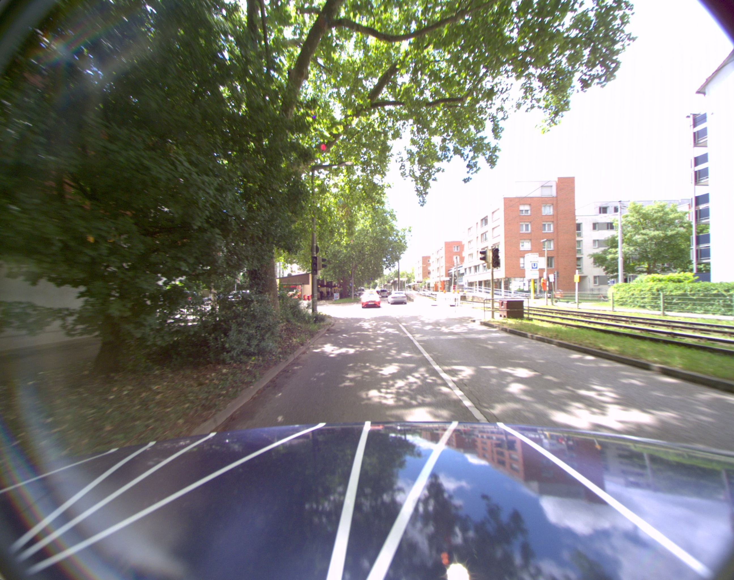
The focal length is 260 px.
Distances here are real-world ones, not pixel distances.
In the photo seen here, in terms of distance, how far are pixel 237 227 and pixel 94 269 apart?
174cm

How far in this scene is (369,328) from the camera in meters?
11.0

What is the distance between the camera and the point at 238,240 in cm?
418

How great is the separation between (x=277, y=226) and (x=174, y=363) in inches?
131

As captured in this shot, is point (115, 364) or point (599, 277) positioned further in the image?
point (599, 277)

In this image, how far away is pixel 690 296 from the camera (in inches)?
499

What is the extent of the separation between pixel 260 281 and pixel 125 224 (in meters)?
3.25

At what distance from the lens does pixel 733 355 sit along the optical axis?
20.0ft

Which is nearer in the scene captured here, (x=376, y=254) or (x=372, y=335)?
(x=372, y=335)

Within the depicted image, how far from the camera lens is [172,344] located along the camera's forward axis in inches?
180

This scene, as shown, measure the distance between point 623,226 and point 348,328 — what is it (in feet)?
138

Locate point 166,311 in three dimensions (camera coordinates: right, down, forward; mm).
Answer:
(-3046, 278, 3897)

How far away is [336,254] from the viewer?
3647 cm

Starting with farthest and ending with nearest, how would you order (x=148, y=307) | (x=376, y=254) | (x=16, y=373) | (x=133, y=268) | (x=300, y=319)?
(x=376, y=254) > (x=300, y=319) > (x=16, y=373) > (x=148, y=307) > (x=133, y=268)

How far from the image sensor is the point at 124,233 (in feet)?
11.2

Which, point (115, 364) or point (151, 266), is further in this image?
point (115, 364)

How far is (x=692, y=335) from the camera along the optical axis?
27.7 ft

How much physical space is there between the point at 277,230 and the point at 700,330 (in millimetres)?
13337

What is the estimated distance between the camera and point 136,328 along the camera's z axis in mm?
3559

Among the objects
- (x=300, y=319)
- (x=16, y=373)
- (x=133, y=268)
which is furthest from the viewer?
(x=300, y=319)

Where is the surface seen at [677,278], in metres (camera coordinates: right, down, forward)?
(18.47, -0.85, 15.41)

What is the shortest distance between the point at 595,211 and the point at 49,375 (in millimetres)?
59241

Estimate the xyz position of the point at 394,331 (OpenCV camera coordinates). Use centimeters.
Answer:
(102, 152, 1025)
